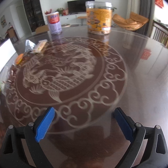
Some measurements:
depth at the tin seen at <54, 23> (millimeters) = 285
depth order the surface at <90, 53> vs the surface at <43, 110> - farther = surface at <90, 53>
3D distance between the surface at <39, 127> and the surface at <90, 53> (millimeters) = 203
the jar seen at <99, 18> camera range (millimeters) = 224
